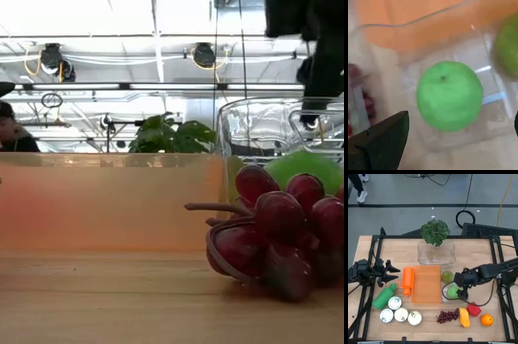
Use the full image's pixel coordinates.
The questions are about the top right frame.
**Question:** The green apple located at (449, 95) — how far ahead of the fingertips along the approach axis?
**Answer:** 5.3 cm

